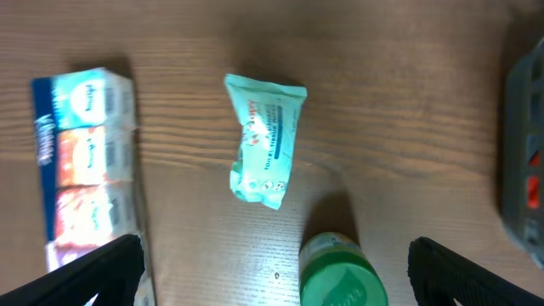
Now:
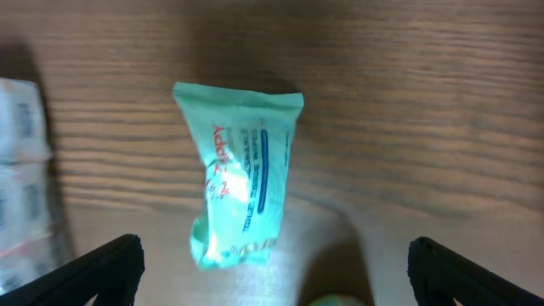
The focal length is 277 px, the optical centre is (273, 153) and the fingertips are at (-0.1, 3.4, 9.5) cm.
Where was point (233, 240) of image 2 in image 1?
[258, 175]
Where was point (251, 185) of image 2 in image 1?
[270, 139]
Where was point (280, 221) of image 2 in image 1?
[289, 169]
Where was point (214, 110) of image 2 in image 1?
[249, 92]
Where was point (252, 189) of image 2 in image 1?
[271, 142]
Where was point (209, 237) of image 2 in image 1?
[243, 171]
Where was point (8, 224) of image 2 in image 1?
[115, 164]
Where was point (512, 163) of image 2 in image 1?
[456, 137]
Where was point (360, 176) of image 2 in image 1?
[346, 145]
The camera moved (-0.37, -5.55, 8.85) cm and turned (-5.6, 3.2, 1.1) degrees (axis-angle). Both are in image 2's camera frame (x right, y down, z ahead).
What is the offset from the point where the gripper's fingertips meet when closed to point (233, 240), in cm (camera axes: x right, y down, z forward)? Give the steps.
In image 1: (258, 175)
Lens distortion: small
Without the rotation = (258, 175) rotated by (5.6, -3.2, -1.1) degrees = (243, 148)
Shift in y = 148 - 240 = -92 px
Pixels from centre = 148 - 153 = -5 px
Depth = (focal length * move down - pixels from centre * move ahead) / shift = (277 * (-5.55) - (-5) * 8.85) / (-92) = (-1537.35 - (-44.25)) / (-92) = -1493.1 / (-92) = 16.2 cm
Right of the camera = (x - centre x) * depth / focal length = (233 - 273) * 16.2 / 277 = -2.3 cm
Down from the camera = (y - centre y) * depth / focal length = (240 - 153) * 16.2 / 277 = 5.1 cm
From the fingertips = (right, down, depth) - fingertips = (-2.3, 5.1, 16.2) - (-0.1, 3.4, 9.5) = (-2.2, 1.7, 6.7) cm
Would the fingertips close on that exact spot? no
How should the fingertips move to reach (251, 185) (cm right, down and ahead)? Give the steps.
In image 1: (270, 139)
Lens distortion: small
Without the rotation = (270, 139) rotated by (5.6, -3.2, -1.1) degrees = (254, 112)
Shift in y = 112 - 185 = -73 px
Pixels from centre = 112 - 153 = -41 px
Depth = (focal length * move down - pixels from centre * move ahead) / shift = (277 * (-5.55) - (-41) * 8.85) / (-73) = (-1537.35 - (-362.85)) / (-73) = -1174.5 / (-73) = 16.1 cm
Right of the camera = (x - centre x) * depth / focal length = (251 - 273) * 16.1 / 277 = -1.3 cm
Down from the camera = (y - centre y) * depth / focal length = (185 - 153) * 16.1 / 277 = 1.9 cm
From the fingertips = (right, down, depth) - fingertips = (-1.3, 1.9, 16.1) - (-0.1, 3.4, 9.5) = (-1.2, -1.5, 6.6) cm
Would the fingertips close on that exact spot? no
